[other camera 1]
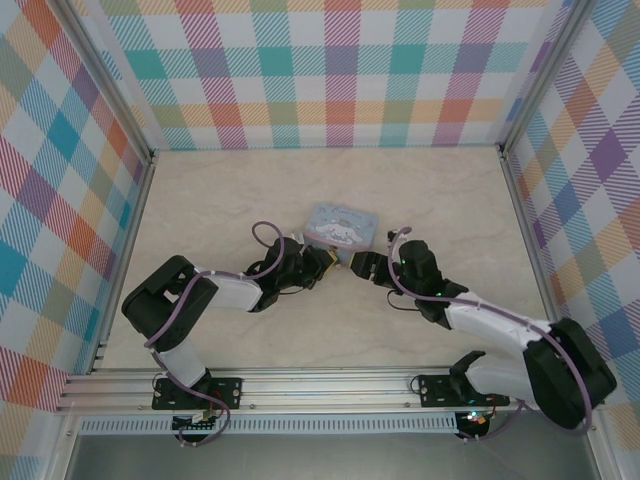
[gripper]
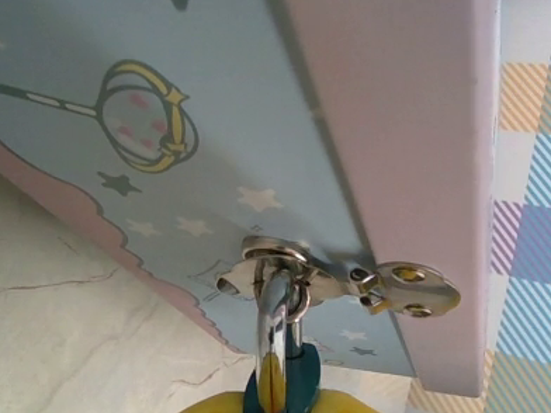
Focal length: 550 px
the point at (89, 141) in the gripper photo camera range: 7.8 centimetres
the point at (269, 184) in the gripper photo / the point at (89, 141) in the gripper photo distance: 2.6 centimetres
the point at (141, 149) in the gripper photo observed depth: 7.7 centimetres
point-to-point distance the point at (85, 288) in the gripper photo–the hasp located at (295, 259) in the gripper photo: 7.1 centimetres
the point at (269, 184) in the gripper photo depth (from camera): 7.6 centimetres
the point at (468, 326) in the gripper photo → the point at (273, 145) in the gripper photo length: 5.9 centimetres
